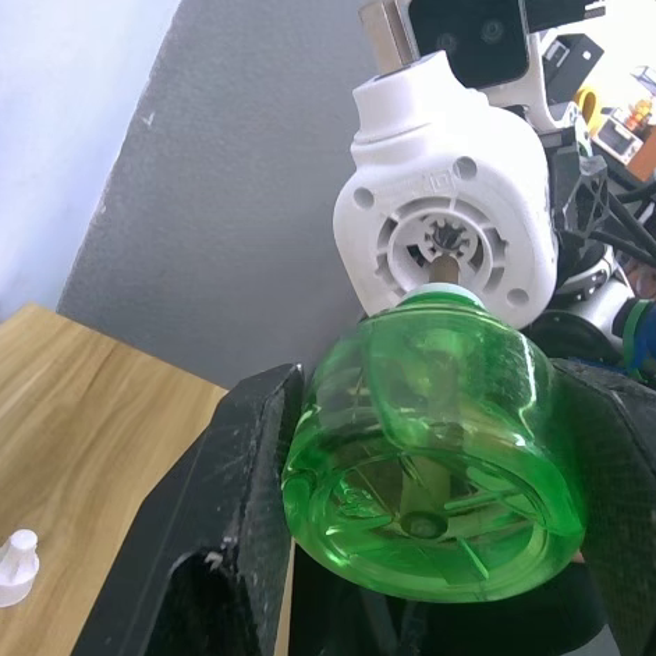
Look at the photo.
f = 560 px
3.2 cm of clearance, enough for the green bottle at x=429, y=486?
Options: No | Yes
No
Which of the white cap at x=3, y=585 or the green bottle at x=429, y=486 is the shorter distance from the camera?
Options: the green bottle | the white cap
the green bottle
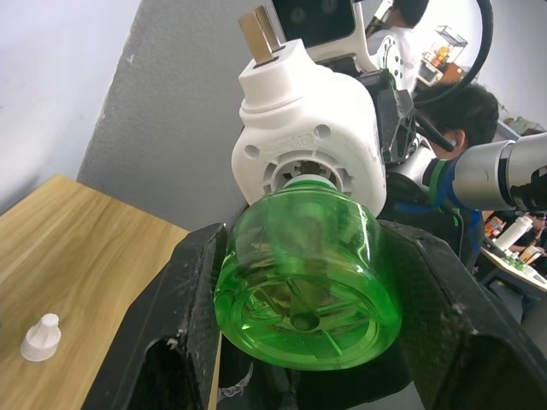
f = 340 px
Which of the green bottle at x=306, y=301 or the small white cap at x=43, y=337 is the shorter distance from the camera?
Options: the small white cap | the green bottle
the green bottle
